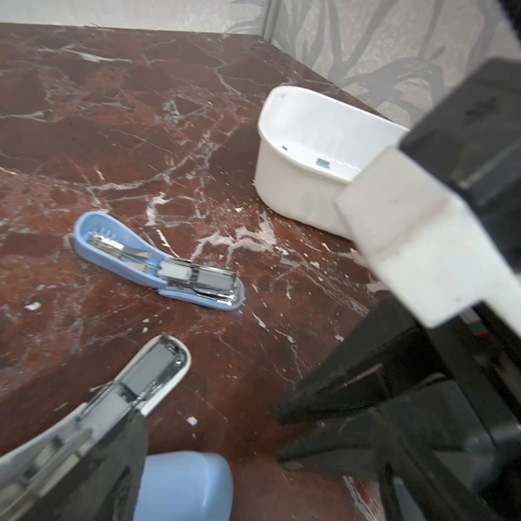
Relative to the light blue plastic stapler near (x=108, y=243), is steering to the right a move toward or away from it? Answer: away from
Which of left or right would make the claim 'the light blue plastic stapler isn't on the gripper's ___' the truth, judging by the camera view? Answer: right
